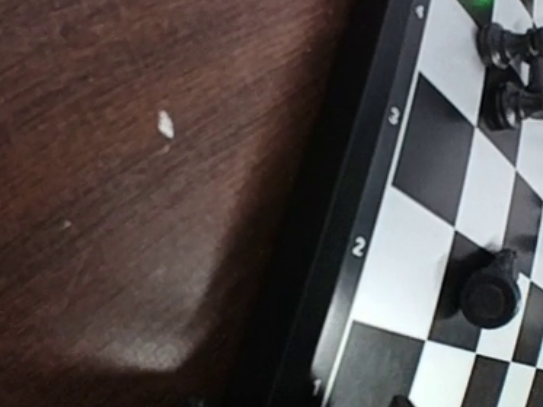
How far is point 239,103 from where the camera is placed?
0.336 ft

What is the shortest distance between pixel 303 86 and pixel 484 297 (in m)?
0.077

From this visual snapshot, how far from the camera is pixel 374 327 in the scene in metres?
0.108

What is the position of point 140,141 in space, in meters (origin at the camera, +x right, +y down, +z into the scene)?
(-0.025, -0.011, 0.089)

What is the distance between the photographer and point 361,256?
4.08 inches

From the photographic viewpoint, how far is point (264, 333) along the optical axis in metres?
0.102

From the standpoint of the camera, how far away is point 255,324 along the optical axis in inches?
4.13

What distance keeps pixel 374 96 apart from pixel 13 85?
7.6 cm

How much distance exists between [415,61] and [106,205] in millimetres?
80

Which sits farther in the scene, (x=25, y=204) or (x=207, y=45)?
(x=207, y=45)

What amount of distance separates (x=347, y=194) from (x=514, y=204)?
0.083 metres

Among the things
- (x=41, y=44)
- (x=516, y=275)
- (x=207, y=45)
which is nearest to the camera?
(x=41, y=44)

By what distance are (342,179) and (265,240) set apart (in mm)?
22

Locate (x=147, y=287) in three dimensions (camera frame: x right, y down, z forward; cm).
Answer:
(-2.4, 1.6, 9.1)

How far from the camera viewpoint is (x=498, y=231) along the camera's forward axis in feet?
0.477

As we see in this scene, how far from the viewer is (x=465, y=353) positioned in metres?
0.135

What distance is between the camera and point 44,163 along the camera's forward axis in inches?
3.07

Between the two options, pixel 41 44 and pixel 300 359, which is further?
pixel 300 359

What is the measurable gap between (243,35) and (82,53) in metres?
0.036

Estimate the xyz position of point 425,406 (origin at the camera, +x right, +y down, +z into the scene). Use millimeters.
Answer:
(42, 57, 124)

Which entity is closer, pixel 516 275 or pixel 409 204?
pixel 409 204

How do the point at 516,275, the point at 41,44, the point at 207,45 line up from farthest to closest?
the point at 516,275 → the point at 207,45 → the point at 41,44

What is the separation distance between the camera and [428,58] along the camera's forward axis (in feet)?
0.387
